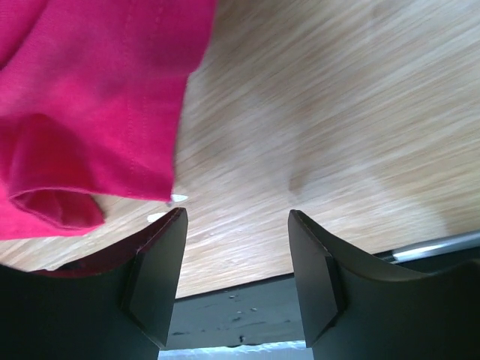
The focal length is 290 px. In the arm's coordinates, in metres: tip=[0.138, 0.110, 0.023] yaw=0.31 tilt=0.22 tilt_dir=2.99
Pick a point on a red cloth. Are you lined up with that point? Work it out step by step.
Red cloth: at (100, 148)
Spot straight below the gripper: (241, 194)
Gap right in the picture: about -0.070 m
Gap up in the picture: about 0.027 m
Picture right, in the arm's axes = (cos(yaw), sin(yaw)) = (cos(0.31), sin(0.31)) = (0.952, 0.305)
Picture up, in the arm's axes = (-sin(yaw), cos(yaw)) = (-0.305, 0.952)
Move = gap right * picture right + gap up * picture up = -0.070 * (0.952, 0.305) + 0.027 * (-0.305, 0.952) = (-0.075, 0.004) m
Goal = tip + move = (0.138, 0.110) + (-0.075, 0.004) = (0.063, 0.114) m
Distance to move = sqrt((-0.075)^2 + 0.004^2) = 0.075 m
Lined up (within 0.02 m)? 0.075 >= 0.02, so no
